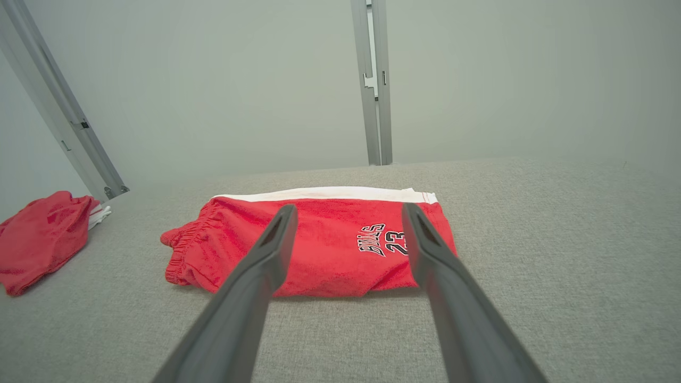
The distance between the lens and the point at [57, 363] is 9.3in.
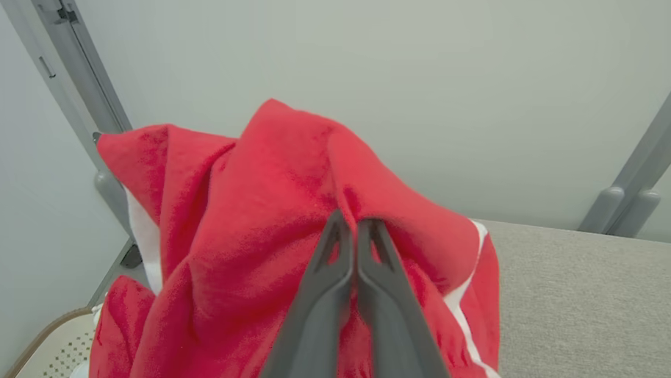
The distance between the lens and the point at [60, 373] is 21.4in.
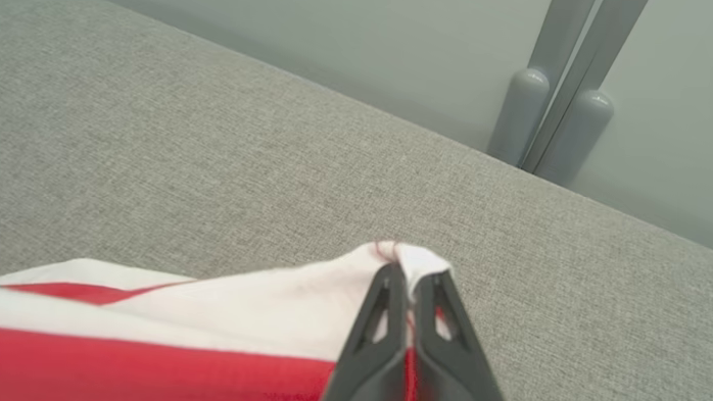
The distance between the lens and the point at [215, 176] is 9.7in.
